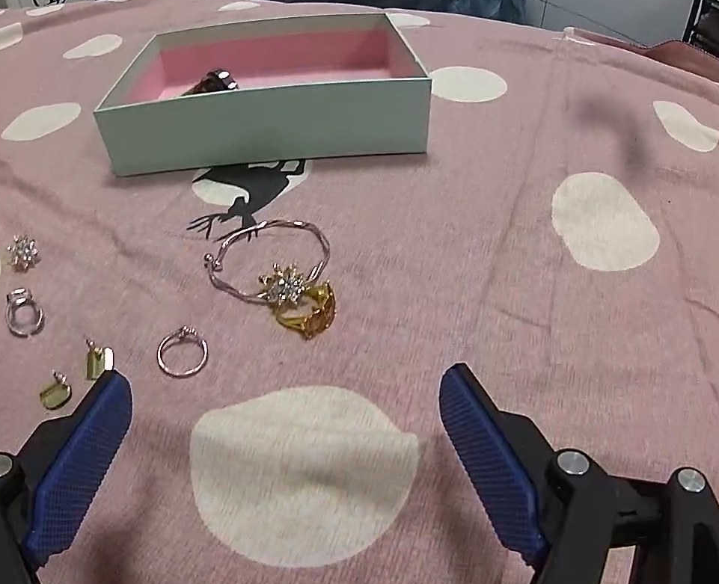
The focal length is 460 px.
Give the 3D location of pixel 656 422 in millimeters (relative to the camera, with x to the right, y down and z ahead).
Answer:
(111, 50, 139)

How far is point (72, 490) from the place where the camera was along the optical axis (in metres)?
0.07

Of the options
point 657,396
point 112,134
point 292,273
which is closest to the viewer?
point 657,396

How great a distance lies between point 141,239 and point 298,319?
97mm

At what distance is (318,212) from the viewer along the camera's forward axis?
0.23 m

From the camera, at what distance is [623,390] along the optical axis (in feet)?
0.49

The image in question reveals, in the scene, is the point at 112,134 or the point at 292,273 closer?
the point at 292,273

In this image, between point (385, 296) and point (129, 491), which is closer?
point (129, 491)

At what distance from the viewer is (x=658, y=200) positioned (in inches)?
9.01

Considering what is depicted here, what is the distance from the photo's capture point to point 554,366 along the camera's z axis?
6.26 inches

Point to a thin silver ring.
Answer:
(181, 354)

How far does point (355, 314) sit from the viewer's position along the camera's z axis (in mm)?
180

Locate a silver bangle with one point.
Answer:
(270, 256)

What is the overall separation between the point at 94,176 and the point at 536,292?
0.26 metres

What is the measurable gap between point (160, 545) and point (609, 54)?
1.726ft

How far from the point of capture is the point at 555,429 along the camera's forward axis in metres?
0.14

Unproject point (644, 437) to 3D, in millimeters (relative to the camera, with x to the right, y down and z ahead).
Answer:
(103, 53, 135)

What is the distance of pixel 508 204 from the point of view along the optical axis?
22.8 centimetres

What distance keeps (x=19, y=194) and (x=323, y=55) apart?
0.26 m
